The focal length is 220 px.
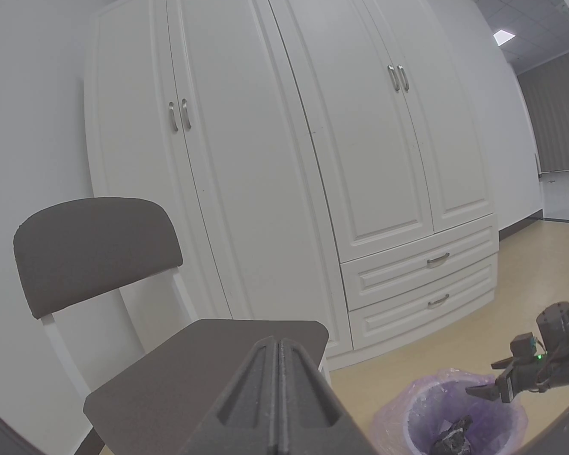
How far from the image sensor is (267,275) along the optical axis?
0.719 metres

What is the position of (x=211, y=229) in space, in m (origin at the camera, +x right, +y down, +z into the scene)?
(-0.235, 0.007, 0.690)

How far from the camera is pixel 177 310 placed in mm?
702

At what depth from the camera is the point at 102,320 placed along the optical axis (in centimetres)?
74.0

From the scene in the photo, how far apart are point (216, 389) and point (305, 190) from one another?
582mm

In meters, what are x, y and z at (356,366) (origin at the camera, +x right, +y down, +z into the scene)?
(0.292, 0.556, 0.779)

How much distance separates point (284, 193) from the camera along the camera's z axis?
698mm

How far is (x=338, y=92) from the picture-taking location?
679mm

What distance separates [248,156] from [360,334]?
0.752 metres

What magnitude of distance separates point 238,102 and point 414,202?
70.2cm

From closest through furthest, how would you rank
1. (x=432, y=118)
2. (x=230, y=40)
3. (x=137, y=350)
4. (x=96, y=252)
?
(x=96, y=252)
(x=230, y=40)
(x=432, y=118)
(x=137, y=350)

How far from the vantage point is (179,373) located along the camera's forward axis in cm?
32.6

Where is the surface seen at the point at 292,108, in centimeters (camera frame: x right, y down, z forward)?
(2.7, -38.7, 67.3)

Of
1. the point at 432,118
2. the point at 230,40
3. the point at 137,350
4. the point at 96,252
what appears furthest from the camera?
the point at 137,350

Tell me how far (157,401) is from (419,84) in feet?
3.888

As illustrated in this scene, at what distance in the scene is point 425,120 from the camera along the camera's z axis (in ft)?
2.339

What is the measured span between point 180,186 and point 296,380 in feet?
2.345

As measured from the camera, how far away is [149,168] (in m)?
0.653

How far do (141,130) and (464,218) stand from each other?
1266 millimetres

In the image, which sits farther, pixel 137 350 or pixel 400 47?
pixel 137 350

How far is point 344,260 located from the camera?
0.735 meters

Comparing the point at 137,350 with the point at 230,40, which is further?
the point at 137,350
